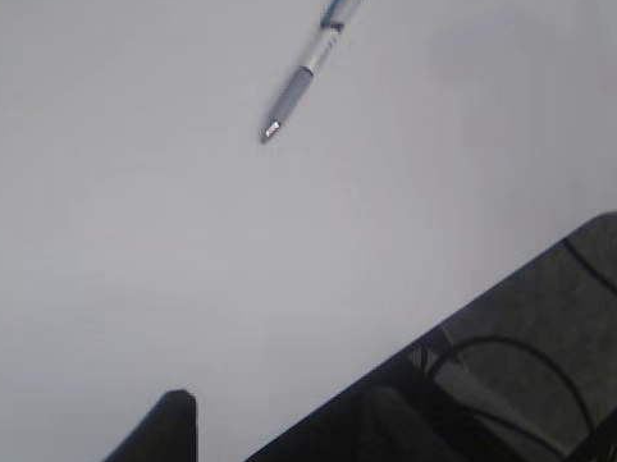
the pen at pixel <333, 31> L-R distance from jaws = right: 0.037 m
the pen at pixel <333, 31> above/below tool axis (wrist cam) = up: 0.070 m
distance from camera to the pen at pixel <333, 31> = 0.413 m
